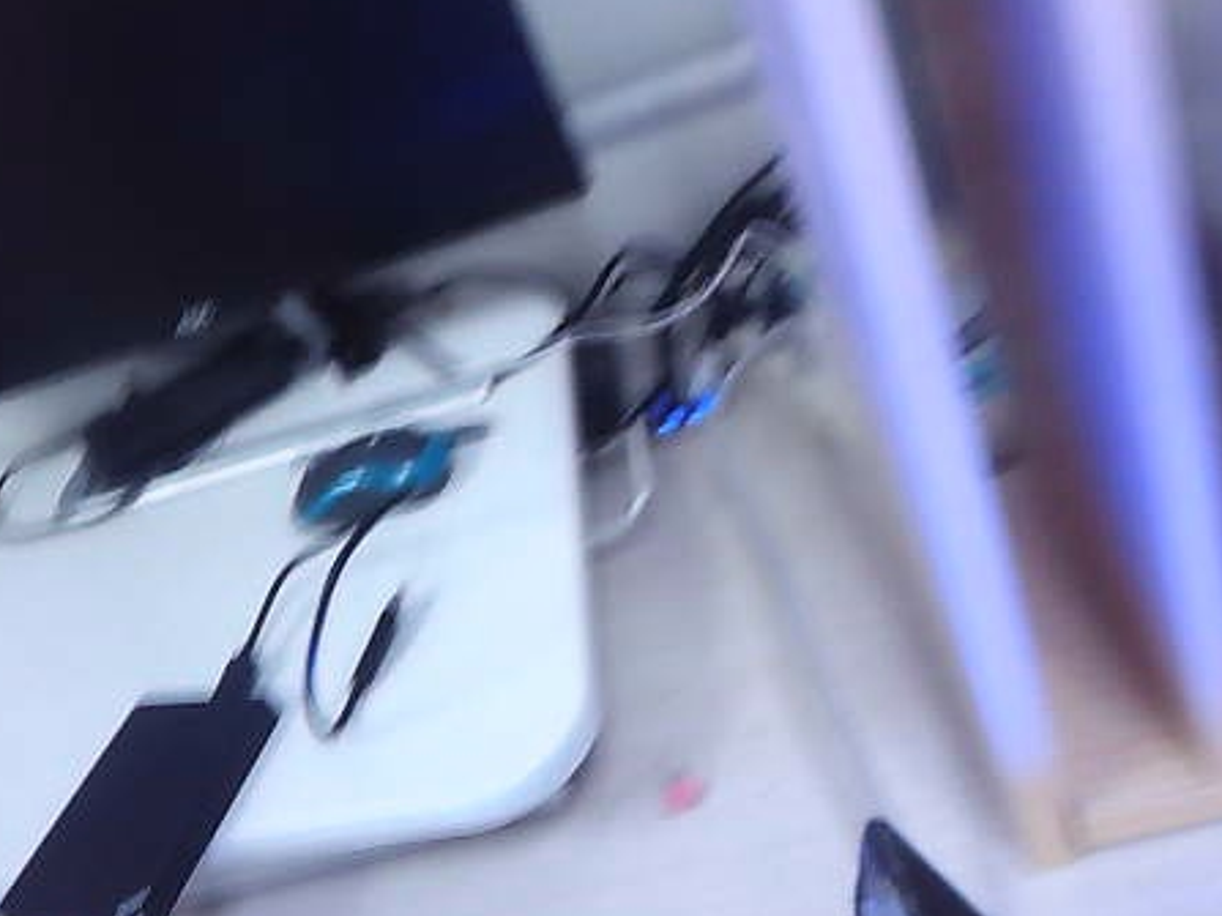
If a scanner moves across this frame right to left, which of the mouse or the portable hard drive gets scanned earlier?
=> the mouse
Which way would a fan aimed from the portable hard drive at the mouse push the air, left or right as seen by the camera?
=> right
